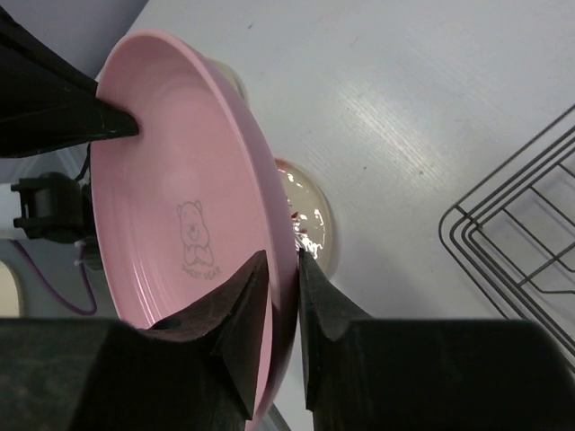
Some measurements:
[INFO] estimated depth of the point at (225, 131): 16.3 centimetres
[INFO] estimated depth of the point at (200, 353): 4.5 centimetres
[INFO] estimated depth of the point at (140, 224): 24.3 centimetres
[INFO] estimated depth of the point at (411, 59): 40.3 centimetres
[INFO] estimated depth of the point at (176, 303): 22.5 centimetres
